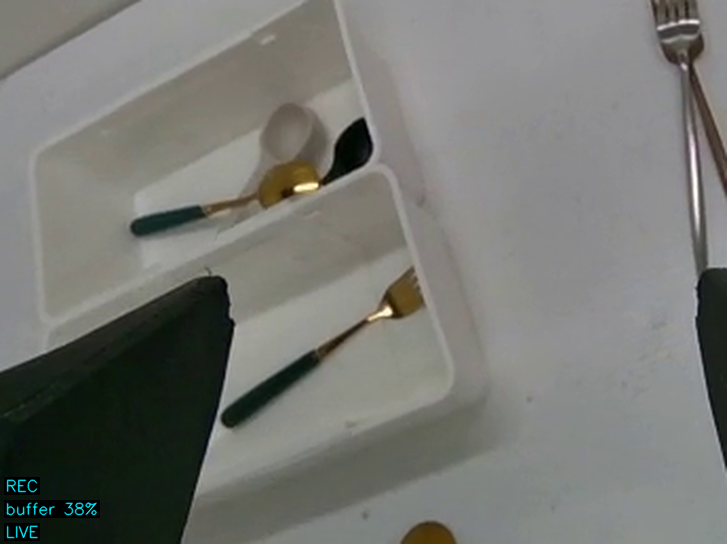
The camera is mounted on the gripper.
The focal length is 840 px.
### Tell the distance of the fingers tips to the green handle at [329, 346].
Approximately 0.429m

